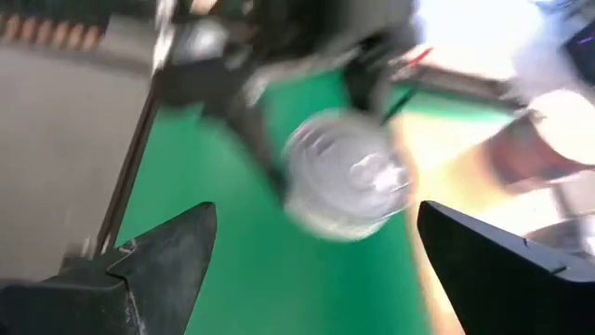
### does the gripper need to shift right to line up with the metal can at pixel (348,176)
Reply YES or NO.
YES

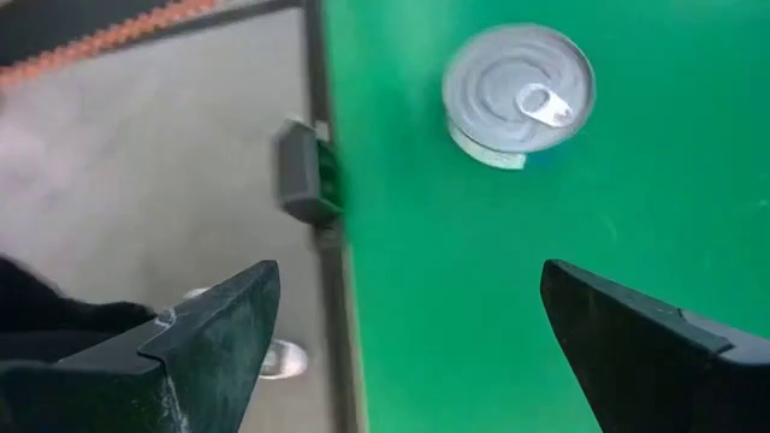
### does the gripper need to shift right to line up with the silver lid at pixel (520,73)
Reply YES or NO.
YES

